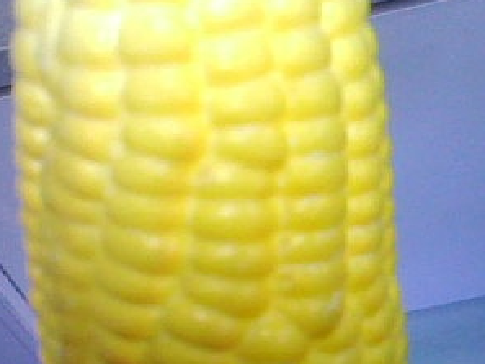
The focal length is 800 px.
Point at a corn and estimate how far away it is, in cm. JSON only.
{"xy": [206, 178], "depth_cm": 8.3}
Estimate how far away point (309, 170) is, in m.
0.085
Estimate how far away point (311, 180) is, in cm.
8.6
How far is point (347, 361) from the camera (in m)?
0.092
